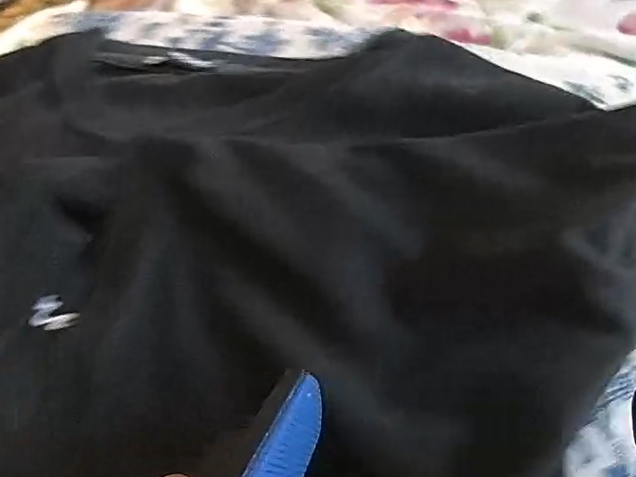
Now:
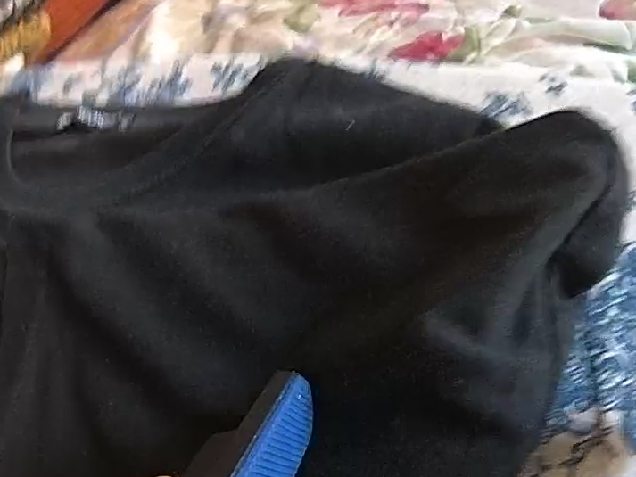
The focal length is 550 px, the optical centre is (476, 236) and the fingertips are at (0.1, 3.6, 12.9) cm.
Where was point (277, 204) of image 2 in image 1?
[407, 147]
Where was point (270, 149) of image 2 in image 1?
[392, 102]
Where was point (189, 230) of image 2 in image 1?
[326, 159]
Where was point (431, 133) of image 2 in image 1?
[540, 105]
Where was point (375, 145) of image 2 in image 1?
[491, 109]
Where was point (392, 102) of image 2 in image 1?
[501, 77]
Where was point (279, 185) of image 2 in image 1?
[399, 133]
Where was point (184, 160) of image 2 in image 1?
[300, 104]
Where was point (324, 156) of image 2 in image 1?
[443, 113]
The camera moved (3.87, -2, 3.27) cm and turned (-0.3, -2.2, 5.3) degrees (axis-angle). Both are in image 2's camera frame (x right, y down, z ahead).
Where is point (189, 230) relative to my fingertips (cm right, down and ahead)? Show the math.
Match in image 1: (326, 159)
Lens distortion: too large to triangulate
Depth: about 14.4 cm
Right of the camera: about -8.3 cm
Down from the camera: about -0.2 cm
Offset = (right, down, depth) - fingertips = (-8.3, -0.2, 14.4) - (0.1, 3.6, 12.9) = (-8.4, -3.8, 1.5) cm
Between the fingers? no
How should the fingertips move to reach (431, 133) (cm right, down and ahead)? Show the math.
Match in image 1: (540, 105)
Lens distortion: small
Corrected for the turn = (540, 105) rotated by (0.3, 2.2, -5.3) degrees = (549, 95)
Parallax in x = 549 - 431 = 118 px
Pixels from centre = 549 - 476 = 73 px
Depth = (focal length * move right - pixels from centre * move ahead) / parallax = (550 * 3.87 - 73 * 3.27) / 118 = (2128.5 - 238.71) / 118 = 1889.79 / 118 = 16.0 cm
Right of the camera = (x - centre x) * depth / focal length = (431 - 476) * 16.0 / 550 = -1.3 cm
Down from the camera = (y - centre y) * depth / focal length = (133 - 236) * 16.0 / 550 = -3.0 cm
Offset = (right, down, depth) - fingertips = (-1.3, -3.0, 16.0) - (0.1, 3.6, 12.9) = (-1.4, -6.6, 3.1) cm
Between the fingers? no
